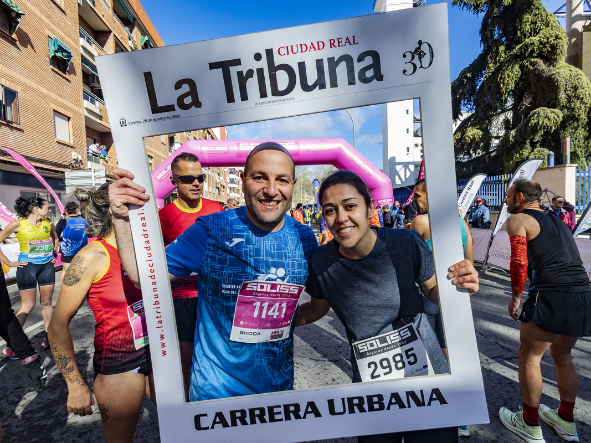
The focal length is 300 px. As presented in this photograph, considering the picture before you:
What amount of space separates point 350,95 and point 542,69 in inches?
671

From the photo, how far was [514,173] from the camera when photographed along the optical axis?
7.11 m

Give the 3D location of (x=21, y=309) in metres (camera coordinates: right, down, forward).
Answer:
(-3.43, 1.10, 3.80)

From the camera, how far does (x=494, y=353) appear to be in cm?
351

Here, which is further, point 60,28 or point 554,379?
point 60,28

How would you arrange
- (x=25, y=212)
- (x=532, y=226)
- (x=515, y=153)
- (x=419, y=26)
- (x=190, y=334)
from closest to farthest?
(x=419, y=26), (x=190, y=334), (x=532, y=226), (x=25, y=212), (x=515, y=153)

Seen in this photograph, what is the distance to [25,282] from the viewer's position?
4.18 m

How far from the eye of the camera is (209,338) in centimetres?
134

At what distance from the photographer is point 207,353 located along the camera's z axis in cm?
133

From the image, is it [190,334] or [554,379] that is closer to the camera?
[190,334]

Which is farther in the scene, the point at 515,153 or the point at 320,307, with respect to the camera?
the point at 515,153

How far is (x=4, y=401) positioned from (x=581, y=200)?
1429cm

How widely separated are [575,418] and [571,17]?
28.7 m

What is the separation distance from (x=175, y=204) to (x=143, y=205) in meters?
1.19

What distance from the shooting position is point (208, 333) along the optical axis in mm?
1336

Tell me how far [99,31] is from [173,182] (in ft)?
72.1

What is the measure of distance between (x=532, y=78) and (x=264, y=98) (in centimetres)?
1727

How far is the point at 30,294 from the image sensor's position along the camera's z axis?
4.18 metres

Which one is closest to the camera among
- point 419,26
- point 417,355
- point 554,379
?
point 419,26

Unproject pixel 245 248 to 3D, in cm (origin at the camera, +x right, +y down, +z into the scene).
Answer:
(-22, 12, 133)

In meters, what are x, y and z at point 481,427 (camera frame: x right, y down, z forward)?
(1.49, 1.65, 2.43)

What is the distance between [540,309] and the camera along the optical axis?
2195 mm

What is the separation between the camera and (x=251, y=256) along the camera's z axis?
1320mm
